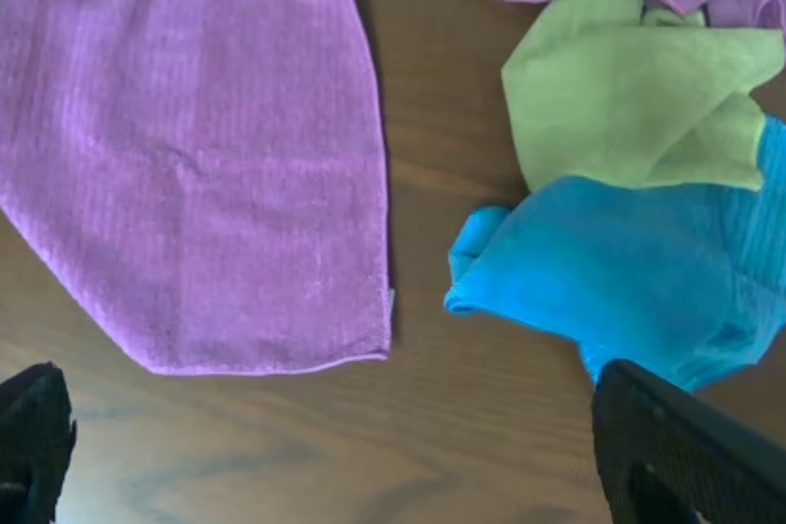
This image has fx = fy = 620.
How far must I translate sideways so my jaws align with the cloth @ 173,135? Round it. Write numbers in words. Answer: left eleven centimetres
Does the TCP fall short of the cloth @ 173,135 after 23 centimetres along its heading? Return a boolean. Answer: true
